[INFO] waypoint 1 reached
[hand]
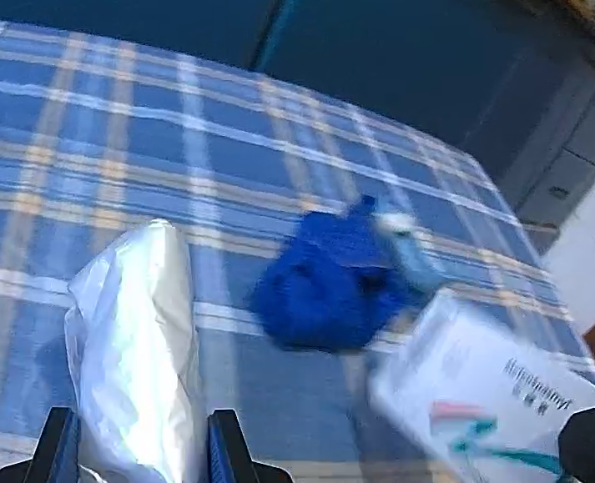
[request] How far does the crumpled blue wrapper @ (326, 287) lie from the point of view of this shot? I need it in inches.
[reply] 8 in.
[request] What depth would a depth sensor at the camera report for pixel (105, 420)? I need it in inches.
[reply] 4 in.
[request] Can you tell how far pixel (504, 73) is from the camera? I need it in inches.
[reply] 31 in.
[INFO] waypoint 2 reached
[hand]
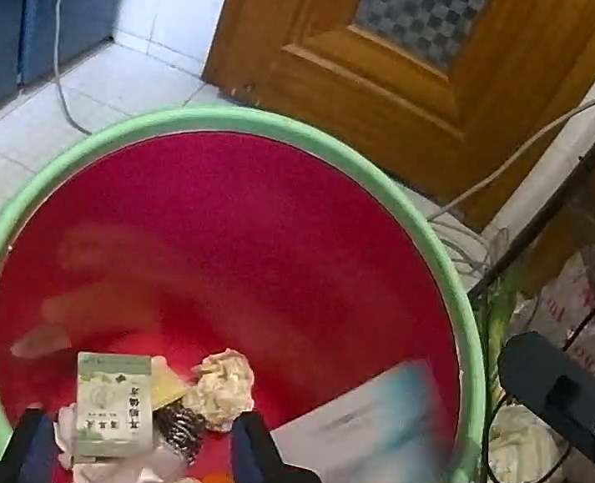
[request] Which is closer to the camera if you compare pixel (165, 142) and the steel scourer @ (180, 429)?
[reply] Pixel (165, 142).
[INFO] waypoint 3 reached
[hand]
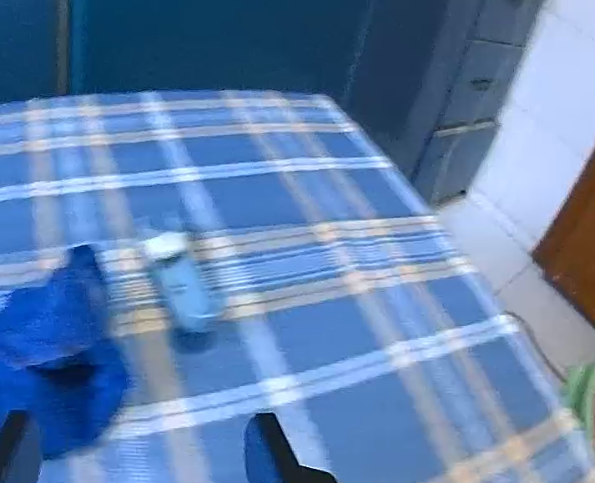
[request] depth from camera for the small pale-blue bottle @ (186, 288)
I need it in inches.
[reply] 9 in.
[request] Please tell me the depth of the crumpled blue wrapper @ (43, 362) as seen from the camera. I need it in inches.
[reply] 6 in.
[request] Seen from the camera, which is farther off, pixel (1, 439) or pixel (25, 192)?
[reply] Pixel (25, 192).
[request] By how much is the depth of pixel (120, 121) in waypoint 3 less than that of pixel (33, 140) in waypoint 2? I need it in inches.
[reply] 24 in.
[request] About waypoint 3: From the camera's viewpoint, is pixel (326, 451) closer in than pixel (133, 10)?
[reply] Yes.
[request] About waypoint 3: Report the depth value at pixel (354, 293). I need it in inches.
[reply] 11 in.
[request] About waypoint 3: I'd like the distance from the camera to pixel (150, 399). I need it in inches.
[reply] 8 in.
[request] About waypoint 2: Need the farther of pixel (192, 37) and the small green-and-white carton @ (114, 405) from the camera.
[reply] Pixel (192, 37).
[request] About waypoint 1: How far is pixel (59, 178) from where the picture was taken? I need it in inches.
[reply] 9 in.
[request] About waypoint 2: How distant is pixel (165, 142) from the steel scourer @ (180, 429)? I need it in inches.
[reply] 9 in.
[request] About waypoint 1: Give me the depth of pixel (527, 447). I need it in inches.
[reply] 6 in.
